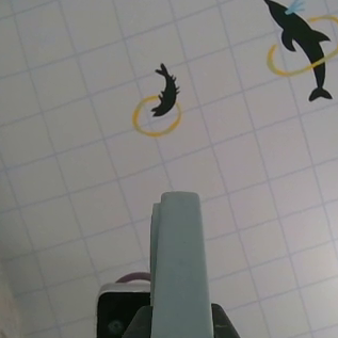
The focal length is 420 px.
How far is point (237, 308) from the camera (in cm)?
71.7
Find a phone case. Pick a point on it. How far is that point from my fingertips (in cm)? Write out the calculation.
Where the fingertips would meet: pixel (179, 327), depth ≈ 9.6 cm
Phone case: pixel (180, 277), depth ≈ 8.6 cm
Ahead = object depth - fingertip depth = 8.6 - 9.6 = -1.0 cm
Right of the fingertips ≈ 0.0 cm
Down from the fingertips ≈ -1.3 cm
Distance = √(ahead² + right² + down²) = √((-1.0)² + 0.0² + (-1.3)²) = 1.6 cm
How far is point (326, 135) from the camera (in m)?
0.692
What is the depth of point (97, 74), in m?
0.683
